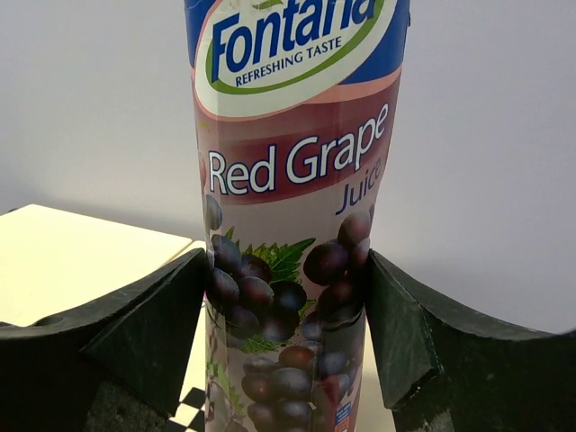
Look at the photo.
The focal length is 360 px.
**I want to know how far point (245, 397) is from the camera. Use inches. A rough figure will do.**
5 in

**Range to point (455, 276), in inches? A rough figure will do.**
12 in

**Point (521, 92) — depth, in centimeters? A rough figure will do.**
25 cm

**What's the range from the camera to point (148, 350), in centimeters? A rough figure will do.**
9 cm

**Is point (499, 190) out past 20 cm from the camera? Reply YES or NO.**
YES

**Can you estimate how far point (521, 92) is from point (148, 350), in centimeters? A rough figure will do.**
28 cm

